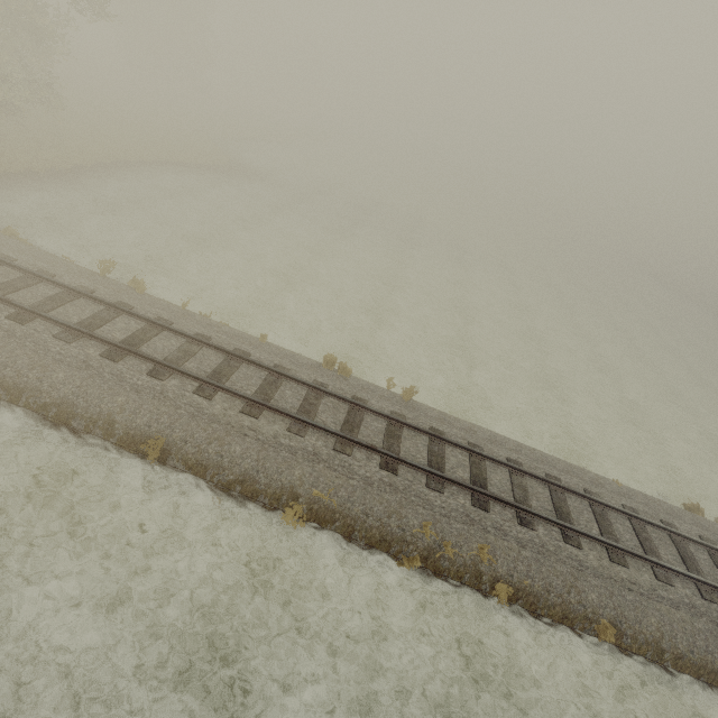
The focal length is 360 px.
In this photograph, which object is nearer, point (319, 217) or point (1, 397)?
point (1, 397)

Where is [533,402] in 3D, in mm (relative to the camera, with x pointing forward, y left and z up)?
(18203, -8846, -2190)

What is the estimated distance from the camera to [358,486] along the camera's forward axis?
962 centimetres

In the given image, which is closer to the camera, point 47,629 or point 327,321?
point 47,629

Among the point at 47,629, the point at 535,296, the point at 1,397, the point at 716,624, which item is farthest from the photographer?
the point at 535,296

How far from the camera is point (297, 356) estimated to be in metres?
13.4

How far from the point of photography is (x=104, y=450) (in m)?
8.98

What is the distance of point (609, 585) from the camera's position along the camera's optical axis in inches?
383

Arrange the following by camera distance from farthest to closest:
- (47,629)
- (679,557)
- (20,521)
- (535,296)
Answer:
(535,296) → (679,557) → (20,521) → (47,629)

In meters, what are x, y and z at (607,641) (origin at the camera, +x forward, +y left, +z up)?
(8.71, -6.03, -6.85)

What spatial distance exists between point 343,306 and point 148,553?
14264 mm

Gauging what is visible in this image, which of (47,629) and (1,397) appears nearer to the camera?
(47,629)

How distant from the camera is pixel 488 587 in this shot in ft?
29.7

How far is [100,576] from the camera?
24.1 feet

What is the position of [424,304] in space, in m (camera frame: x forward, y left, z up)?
(23.39, -4.28, 3.55)

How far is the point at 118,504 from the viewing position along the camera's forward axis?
27.8 ft

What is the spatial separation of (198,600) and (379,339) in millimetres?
13033

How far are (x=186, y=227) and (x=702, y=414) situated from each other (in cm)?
3442

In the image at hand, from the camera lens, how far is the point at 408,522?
929 cm

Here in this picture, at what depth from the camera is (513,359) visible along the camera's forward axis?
21.3 metres
